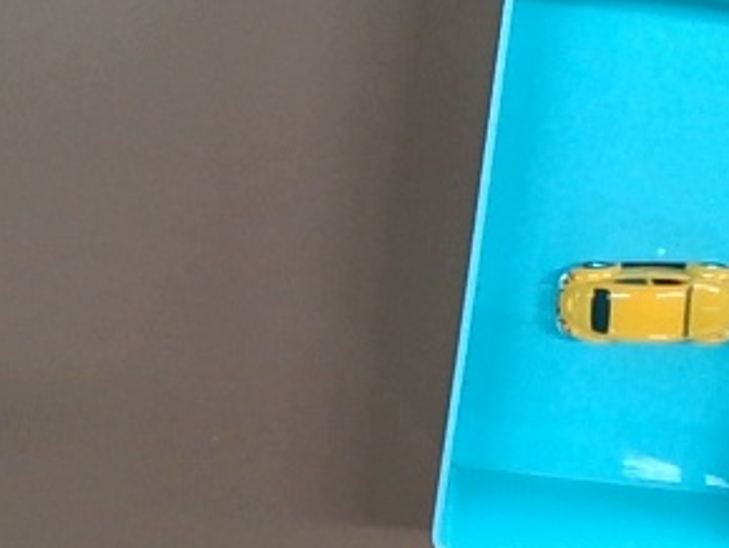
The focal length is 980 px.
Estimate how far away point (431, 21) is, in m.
0.549
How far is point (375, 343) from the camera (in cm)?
59.5
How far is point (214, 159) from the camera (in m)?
0.567
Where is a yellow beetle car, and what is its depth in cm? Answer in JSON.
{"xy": [614, 300], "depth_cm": 54.9}
